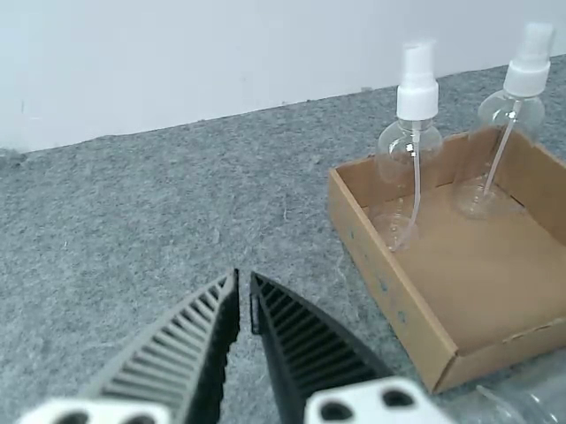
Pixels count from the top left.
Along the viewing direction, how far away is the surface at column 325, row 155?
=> 329 mm.
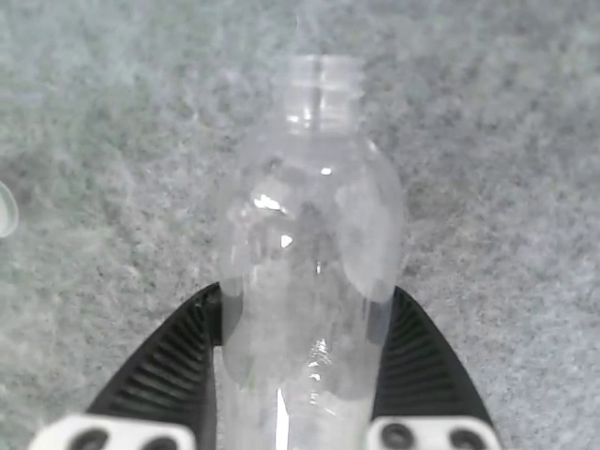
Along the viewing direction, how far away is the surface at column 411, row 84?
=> 123 mm.
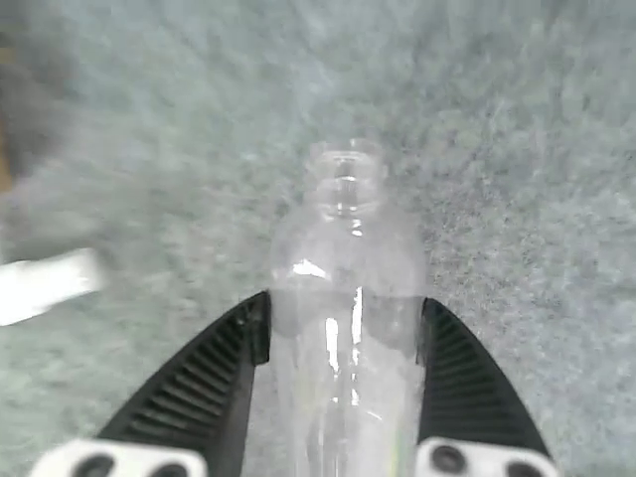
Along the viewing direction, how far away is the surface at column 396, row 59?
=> 161 mm.
